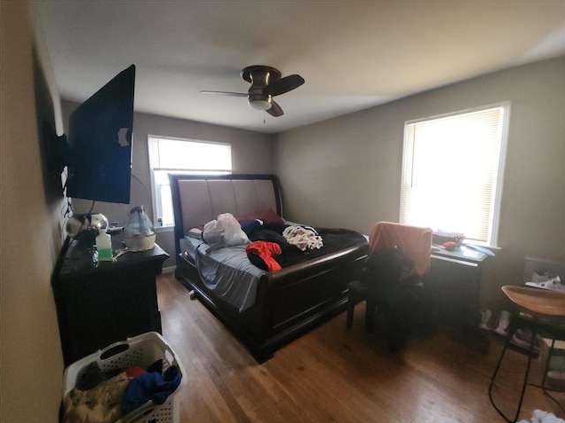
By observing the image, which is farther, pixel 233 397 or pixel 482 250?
pixel 482 250

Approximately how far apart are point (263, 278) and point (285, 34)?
1.77 meters

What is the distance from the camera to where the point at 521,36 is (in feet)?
5.15

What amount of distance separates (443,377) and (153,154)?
4108mm

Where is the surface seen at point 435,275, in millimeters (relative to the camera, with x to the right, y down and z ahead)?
(1503, 626, 2176)

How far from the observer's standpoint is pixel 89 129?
1.26 m

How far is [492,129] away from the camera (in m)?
2.18

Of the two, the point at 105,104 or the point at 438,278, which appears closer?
the point at 105,104

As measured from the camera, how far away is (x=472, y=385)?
5.13 ft

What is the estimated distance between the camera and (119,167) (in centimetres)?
119

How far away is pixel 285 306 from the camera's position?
1962 mm

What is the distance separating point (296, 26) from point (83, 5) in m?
1.22

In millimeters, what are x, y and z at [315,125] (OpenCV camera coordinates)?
(579, -1497, 3858)

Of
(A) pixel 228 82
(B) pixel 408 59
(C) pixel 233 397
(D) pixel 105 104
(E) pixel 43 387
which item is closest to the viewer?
(E) pixel 43 387

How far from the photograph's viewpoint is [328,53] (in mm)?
1756

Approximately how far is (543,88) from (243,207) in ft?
12.1

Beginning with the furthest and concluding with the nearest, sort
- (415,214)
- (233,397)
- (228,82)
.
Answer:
1. (415,214)
2. (228,82)
3. (233,397)

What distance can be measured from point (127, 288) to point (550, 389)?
2.82 metres

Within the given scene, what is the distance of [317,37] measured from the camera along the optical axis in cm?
157

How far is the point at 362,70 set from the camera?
2037mm

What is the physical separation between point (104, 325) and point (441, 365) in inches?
92.7

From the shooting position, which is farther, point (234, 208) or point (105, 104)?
point (234, 208)

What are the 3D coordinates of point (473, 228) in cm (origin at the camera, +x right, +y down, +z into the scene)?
(204, 18, 236)
